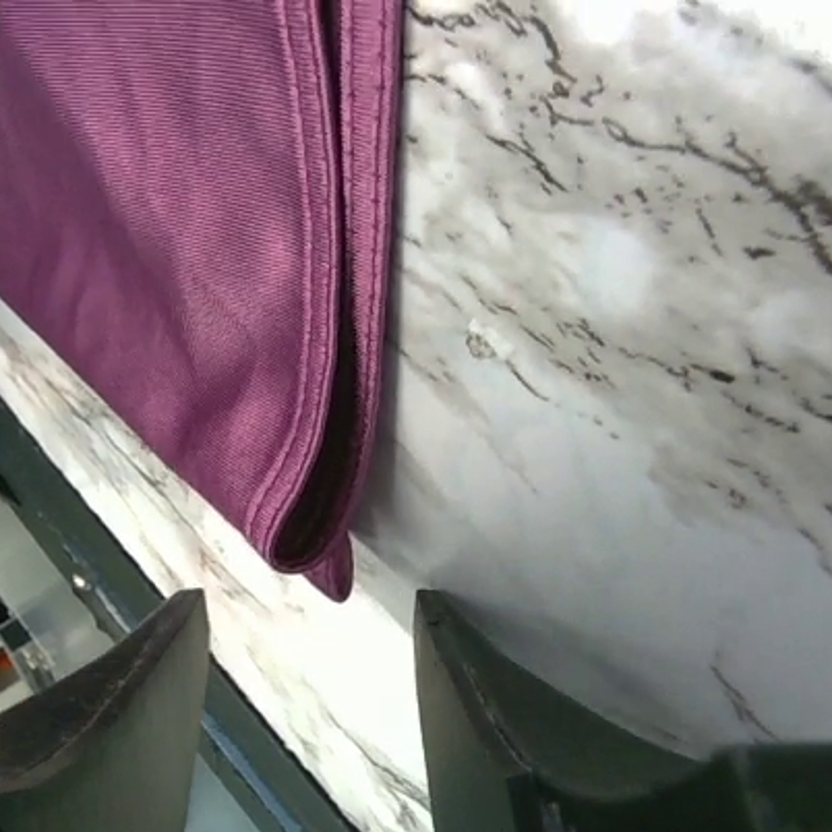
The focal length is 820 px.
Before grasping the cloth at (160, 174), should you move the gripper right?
No.

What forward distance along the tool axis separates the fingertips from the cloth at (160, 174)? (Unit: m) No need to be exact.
0.04

